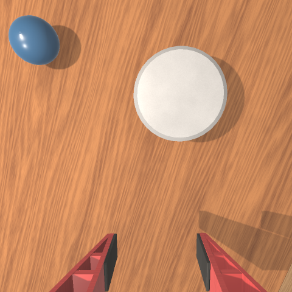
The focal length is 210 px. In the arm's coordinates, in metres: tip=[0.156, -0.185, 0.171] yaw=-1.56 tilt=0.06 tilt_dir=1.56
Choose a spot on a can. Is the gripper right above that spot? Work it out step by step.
Can: at (180, 93)
Where the gripper would land: (161, 193)
Offset right in the picture ≈ 0.019 m
Offset up in the picture ≈ 0.107 m
Picture right, in the arm's axes = (cos(yaw), sin(yaw)) = (cos(-1.56), sin(-1.56)) = (0.011, -1.000)
Picture up, in the arm's axes = (-sin(yaw), cos(yaw)) = (1.000, 0.011)
Move = offset right · picture right + offset up · picture up = 0.019 · (0.011, -1.000) + 0.107 · (1.000, 0.011) = (0.107, -0.018) m
New position = tip + move = (0.156, -0.185) + (0.107, -0.018) = (0.263, -0.203) m
Length of the move = √(0.107² + (-0.018)²) = 0.109 m
Lined up (within 0.02 m)? 0.109 ≥ 0.02, so no
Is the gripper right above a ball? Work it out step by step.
Ball: at (34, 40)
Where the gripper would land: (161, 193)
Offset right in the picture ≈ -0.109 m
Offset up in the picture ≈ 0.153 m
Picture right, in the arm's axes = (cos(yaw), sin(yaw)) = (cos(-1.56), sin(-1.56)) = (0.011, -1.000)
Picture up, in the arm's axes = (-sin(yaw), cos(yaw)) = (1.000, 0.011)
Move = offset right · picture right + offset up · picture up = -0.109 · (0.011, -1.000) + 0.153 · (1.000, 0.011) = (0.152, 0.111) m
New position = tip + move = (0.156, -0.185) + (0.152, 0.111) = (0.308, -0.074) m
Length of the move = √(0.152² + 0.111²) = 0.188 m
Lined up (within 0.02 m)? 0.188 ≥ 0.02, so no
